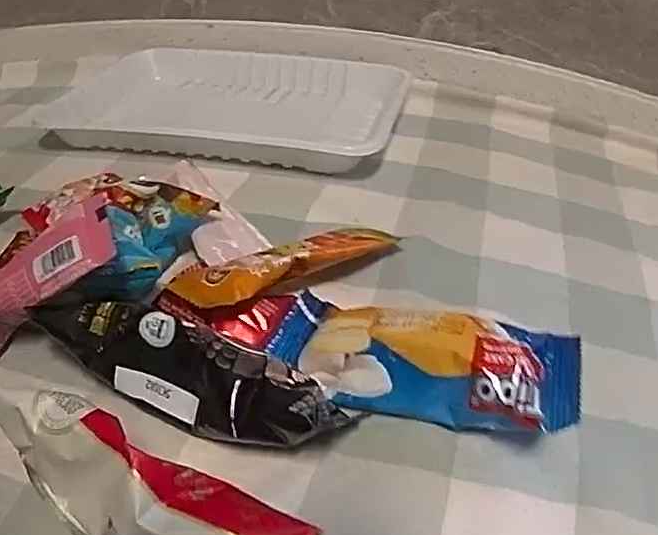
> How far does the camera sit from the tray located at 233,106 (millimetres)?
It's roughly 526 mm from the lens.
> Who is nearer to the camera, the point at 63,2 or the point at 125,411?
Pretty sure it's the point at 125,411.
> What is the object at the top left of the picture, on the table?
An empty white tray
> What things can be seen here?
Snack packets, a white tray, a checked table
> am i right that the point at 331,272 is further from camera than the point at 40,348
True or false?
true
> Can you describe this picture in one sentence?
An empty white tray and a pile of colourful snack packets sit on a table with a checked pattern.
